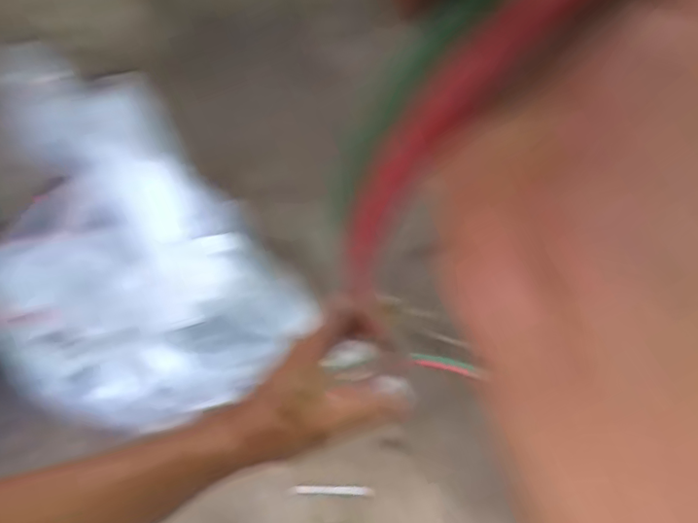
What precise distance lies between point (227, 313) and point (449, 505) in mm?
656

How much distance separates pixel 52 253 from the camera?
1.403m

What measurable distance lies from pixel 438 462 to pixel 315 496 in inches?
11.56

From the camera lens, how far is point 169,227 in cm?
147.7

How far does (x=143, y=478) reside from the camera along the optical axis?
368mm

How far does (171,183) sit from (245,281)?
40.3 cm

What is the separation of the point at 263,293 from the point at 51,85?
1173 millimetres

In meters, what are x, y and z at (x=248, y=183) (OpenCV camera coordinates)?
(-0.304, -0.236, 1.684)

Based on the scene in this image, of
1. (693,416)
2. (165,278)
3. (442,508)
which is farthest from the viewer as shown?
(693,416)

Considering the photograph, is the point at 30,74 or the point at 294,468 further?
the point at 30,74

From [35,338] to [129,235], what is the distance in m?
0.335

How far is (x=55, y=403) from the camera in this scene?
1.234 m

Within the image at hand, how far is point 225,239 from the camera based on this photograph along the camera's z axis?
135.2cm

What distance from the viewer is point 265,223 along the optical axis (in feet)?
5.568

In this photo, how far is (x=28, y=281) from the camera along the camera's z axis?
4.491 ft

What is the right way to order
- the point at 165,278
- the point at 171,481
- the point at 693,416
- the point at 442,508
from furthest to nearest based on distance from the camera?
1. the point at 693,416
2. the point at 165,278
3. the point at 442,508
4. the point at 171,481

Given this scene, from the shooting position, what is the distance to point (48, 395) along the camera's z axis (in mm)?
1239

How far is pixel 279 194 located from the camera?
1.676 meters

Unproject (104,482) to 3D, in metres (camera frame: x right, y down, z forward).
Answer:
(-0.160, 0.144, 0.364)

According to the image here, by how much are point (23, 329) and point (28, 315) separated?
34mm

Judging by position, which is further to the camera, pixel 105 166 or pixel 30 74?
pixel 30 74

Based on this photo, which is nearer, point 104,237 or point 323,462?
point 323,462

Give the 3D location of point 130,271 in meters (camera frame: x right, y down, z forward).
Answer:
(-0.556, 0.026, 1.422)
